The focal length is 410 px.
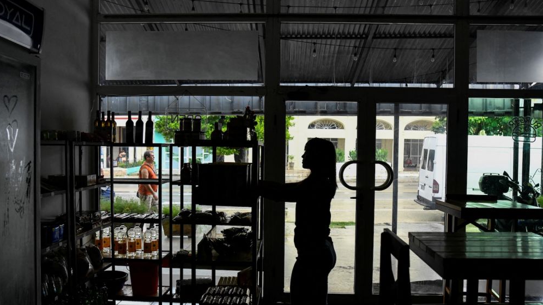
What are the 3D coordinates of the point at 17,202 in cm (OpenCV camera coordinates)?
(-135, 27, 219)

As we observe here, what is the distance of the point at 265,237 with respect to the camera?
4.40 meters

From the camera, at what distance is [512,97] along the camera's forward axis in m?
4.33

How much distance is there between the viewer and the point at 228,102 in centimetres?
451

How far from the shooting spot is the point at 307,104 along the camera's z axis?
4469 millimetres

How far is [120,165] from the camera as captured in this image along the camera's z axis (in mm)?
4449

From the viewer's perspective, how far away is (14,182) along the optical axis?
217cm

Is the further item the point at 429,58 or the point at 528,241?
the point at 429,58

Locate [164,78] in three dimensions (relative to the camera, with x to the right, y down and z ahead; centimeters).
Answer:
(-119, -82, 457)

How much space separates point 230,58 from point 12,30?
2698 mm

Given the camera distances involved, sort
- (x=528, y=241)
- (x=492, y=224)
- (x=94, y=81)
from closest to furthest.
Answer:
(x=528, y=241) < (x=492, y=224) < (x=94, y=81)

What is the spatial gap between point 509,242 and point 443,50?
8.34 ft

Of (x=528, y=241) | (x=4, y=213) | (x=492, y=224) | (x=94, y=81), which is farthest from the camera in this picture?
(x=94, y=81)

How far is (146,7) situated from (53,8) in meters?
1.04

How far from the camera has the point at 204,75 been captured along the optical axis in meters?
4.56

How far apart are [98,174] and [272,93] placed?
6.51 ft

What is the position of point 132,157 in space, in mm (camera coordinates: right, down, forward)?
(-1513, 59, 4461)

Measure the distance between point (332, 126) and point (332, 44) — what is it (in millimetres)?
916

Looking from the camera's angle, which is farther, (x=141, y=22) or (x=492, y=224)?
(x=141, y=22)

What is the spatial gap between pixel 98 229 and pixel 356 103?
2.96 metres

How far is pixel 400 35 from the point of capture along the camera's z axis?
14.9 ft

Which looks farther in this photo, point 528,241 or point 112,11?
point 112,11

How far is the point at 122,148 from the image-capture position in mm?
4424
